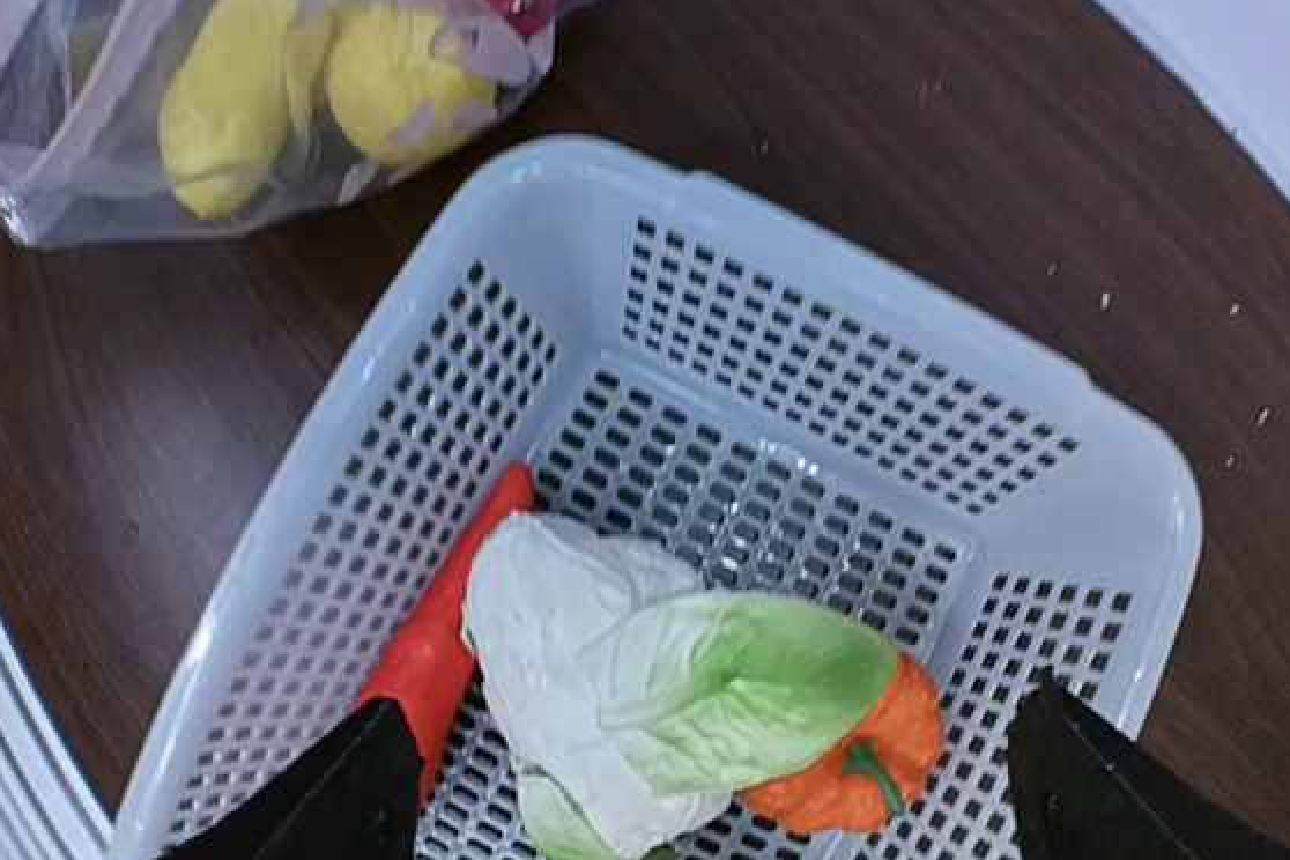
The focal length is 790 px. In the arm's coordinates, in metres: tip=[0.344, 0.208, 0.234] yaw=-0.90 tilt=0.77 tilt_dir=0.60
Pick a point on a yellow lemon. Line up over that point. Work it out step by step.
Yellow lemon: at (408, 105)
Spot straight below the gripper: (691, 674)
Gap right in the image ≈ -0.108 m
Gap up in the image ≈ 0.198 m
Image right, in the arm's axes = (cos(yaw), sin(yaw)) = (cos(-0.90), sin(-0.90)) = (0.622, -0.783)
Image up, in the arm's axes = (-sin(yaw), cos(yaw)) = (0.783, 0.622)
Move = gap right · image right + gap up · image up = -0.108 · (0.622, -0.783) + 0.198 · (0.783, 0.622) = (0.088, 0.208) m
Target = tip + move = (0.344, 0.208) + (0.088, 0.208) = (0.432, 0.416) m
Length of the move = √(0.088² + 0.208²) = 0.226 m
Lined up to begin with (within 0.02 m)? 0.226 ≥ 0.02, so no
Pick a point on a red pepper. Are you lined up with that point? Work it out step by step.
Red pepper: at (424, 671)
Spot straight below the gripper: (691, 674)
Gap right in the image ≈ -0.094 m
Gap up in the image ≈ -0.010 m
Image right, in the arm's axes = (cos(yaw), sin(yaw)) = (cos(-0.90), sin(-0.90)) = (0.622, -0.783)
Image up, in the arm's axes = (-sin(yaw), cos(yaw)) = (0.783, 0.622)
Move = gap right · image right + gap up · image up = -0.094 · (0.622, -0.783) + (-0.010) · (0.783, 0.622) = (-0.066, 0.067) m
Target = tip + move = (0.344, 0.208) + (-0.066, 0.067) = (0.278, 0.275) m
Length of the move = √((-0.066)² + 0.067²) = 0.094 m
Lined up (within 0.02 m)? 0.094 ≥ 0.02, so no
